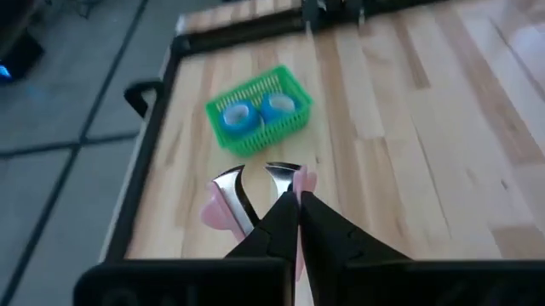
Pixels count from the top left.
### is the spot at pixel (469, 204) further away than 10 cm from cam
(1) No (2) Yes
2

### is the spot at pixel (178, 107) further away than 25 cm from cam
(1) No (2) Yes
2

### is the spot at pixel (334, 204) further away than 15 cm from cam
(1) Yes (2) No
1

### is the spot at pixel (398, 33) further away than 100 cm from cam
(1) No (2) Yes
1

### is the spot at pixel (347, 110) further away than 30 cm from cam
(1) No (2) Yes
2

### is the spot at pixel (253, 136) further away than 20 cm from cam
(1) No (2) Yes
2

